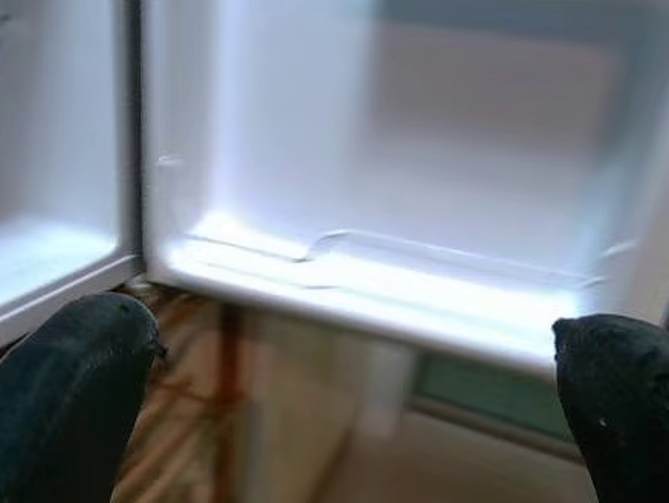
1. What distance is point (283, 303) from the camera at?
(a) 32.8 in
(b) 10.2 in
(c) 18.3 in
(c) 18.3 in
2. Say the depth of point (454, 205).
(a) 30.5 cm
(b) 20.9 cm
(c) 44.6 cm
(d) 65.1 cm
(c) 44.6 cm
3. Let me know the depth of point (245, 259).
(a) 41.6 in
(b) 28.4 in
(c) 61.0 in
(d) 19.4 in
(d) 19.4 in
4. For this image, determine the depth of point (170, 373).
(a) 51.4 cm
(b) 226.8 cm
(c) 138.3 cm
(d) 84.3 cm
(a) 51.4 cm
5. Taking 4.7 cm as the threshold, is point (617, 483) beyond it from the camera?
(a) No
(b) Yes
(b) Yes
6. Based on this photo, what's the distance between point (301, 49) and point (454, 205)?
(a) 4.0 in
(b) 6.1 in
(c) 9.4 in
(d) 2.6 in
(b) 6.1 in
